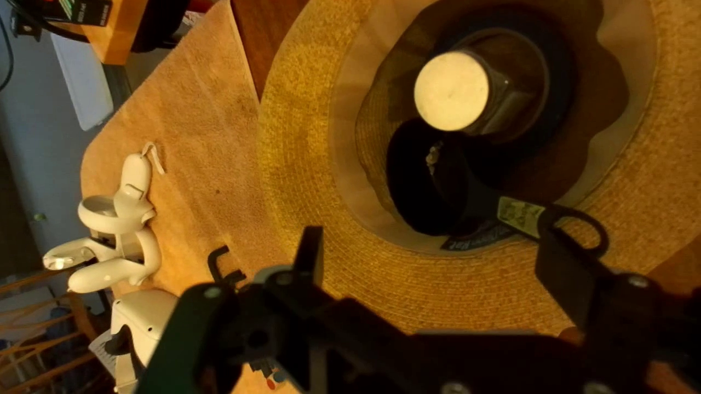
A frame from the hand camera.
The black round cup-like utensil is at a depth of 0.320 m.
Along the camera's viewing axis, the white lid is 0.220 m out.
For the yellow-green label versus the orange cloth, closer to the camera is the yellow-green label.
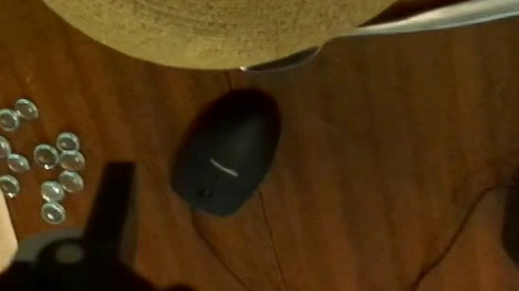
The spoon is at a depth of 0.431 m.
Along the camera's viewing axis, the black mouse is 0.485 m out.
